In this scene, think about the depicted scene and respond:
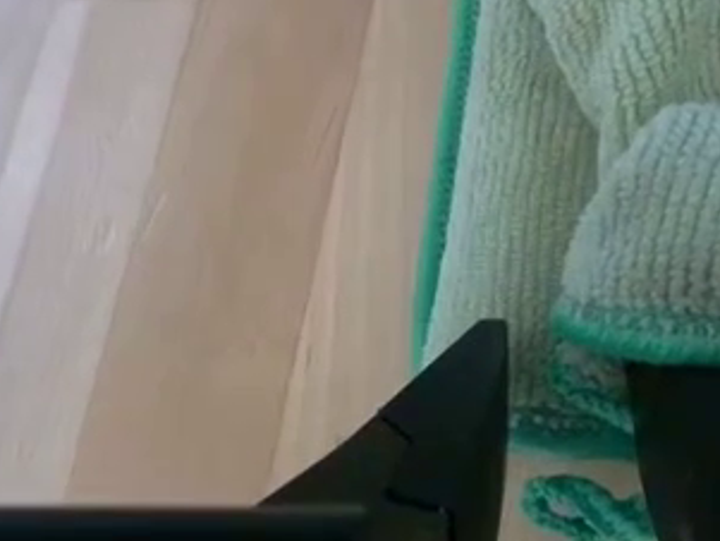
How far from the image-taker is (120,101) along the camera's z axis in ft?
0.627

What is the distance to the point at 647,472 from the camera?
9.1 centimetres

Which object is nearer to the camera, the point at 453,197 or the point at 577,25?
the point at 577,25

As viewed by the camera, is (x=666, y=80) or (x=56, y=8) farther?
(x=56, y=8)

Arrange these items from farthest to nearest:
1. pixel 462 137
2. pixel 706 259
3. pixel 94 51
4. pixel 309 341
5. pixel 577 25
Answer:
pixel 94 51 > pixel 309 341 > pixel 462 137 > pixel 577 25 > pixel 706 259

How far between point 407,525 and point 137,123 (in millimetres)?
154

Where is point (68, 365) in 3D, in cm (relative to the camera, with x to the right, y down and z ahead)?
(-6.1, 2.0, 18.0)

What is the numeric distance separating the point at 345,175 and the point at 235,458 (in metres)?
0.058

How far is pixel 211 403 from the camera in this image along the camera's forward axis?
0.160 m

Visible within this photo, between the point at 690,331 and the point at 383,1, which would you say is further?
the point at 383,1

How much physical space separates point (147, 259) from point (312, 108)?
0.048m

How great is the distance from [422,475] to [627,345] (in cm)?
3.4

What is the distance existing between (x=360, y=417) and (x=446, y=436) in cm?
7.5

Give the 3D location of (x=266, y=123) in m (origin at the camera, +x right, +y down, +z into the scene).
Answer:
(-0.019, -0.032, 0.170)

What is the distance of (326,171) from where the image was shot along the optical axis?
0.526ft

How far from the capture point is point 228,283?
165 mm

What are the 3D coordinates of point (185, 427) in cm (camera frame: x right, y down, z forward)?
(-3.3, 3.0, 16.2)

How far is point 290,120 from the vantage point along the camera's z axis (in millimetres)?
167

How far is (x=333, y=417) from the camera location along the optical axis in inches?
5.81

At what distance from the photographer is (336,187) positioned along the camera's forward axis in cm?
15.9

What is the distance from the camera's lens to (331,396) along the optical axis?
0.149 m

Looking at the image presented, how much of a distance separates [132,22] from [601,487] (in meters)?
0.155

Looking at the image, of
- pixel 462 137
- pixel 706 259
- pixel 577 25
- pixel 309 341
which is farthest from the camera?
pixel 309 341
